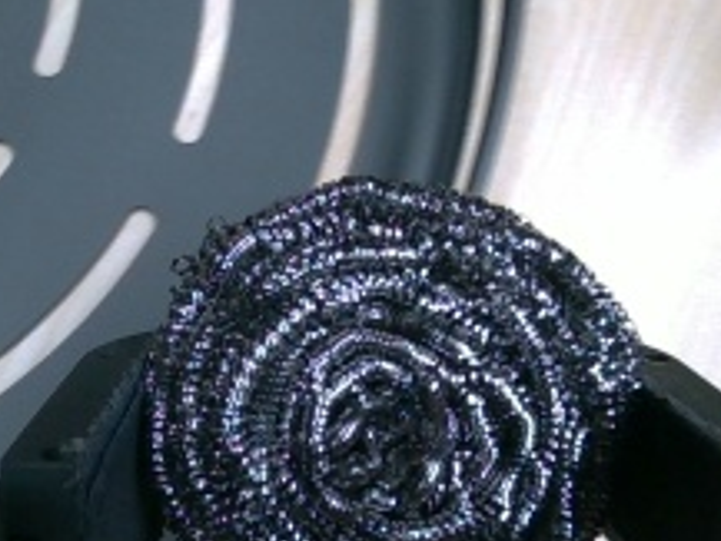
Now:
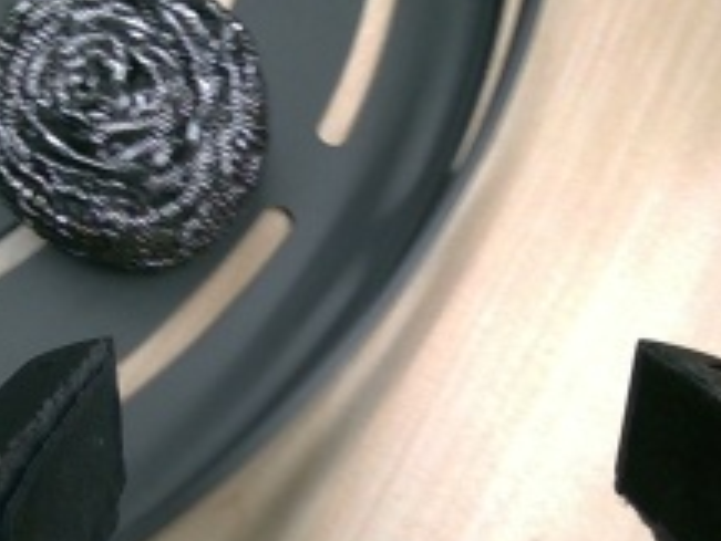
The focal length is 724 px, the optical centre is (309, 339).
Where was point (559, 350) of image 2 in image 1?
hidden
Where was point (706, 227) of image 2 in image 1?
[684, 246]
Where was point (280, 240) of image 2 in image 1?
hidden
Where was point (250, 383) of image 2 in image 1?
hidden
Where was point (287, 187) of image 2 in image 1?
hidden
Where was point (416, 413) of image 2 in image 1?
hidden
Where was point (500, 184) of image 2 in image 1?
hidden
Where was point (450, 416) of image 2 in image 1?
hidden
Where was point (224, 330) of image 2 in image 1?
hidden
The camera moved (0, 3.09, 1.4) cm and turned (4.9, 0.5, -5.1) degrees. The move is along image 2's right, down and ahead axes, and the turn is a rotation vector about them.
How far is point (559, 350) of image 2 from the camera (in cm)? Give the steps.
Same point in image 1: hidden, so can't triangulate
Estimated depth ≈ 18.2 cm
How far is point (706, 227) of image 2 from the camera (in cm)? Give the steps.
Same point in image 1: (684, 246)
Lens distortion: small
Corrected for the turn = (684, 246) rotated by (-4.9, -0.5, 5.1) degrees = (678, 342)
Parallax in y = 342 - 227 = 115 px
Pixels from centre = 342 - 339 = 3 px
Depth = (focal length × move down - pixels from centre × move ahead) / parallax = (724 × 3.09 - 3 × 1.4) / 115 = (2237.16 - 4.2) / 115 = 2232.96 / 115 = 19.4 cm
